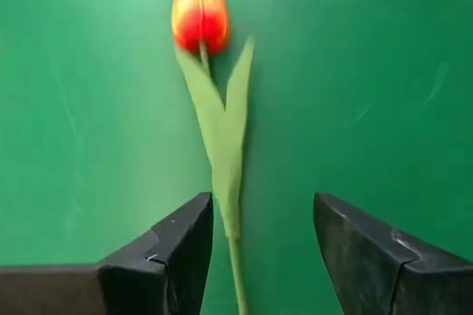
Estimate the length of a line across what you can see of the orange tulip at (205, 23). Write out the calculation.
Real size ≈ 3.2 cm
Edge pixels: (172, 23), (228, 23)
Apparent size = 228 − 172 = 56 px
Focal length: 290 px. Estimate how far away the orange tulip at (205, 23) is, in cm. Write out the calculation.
Depth = focal length × real size ÷ apparent size = 290 × 3.2 ÷ 56 = 16.6 cm
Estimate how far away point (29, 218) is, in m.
0.151
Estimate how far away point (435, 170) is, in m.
0.159
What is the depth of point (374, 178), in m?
0.157
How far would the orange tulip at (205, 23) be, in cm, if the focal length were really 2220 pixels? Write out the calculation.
Depth = focal length × real size ÷ apparent size = 2220 × 3.2 ÷ 56 = 126.9 cm
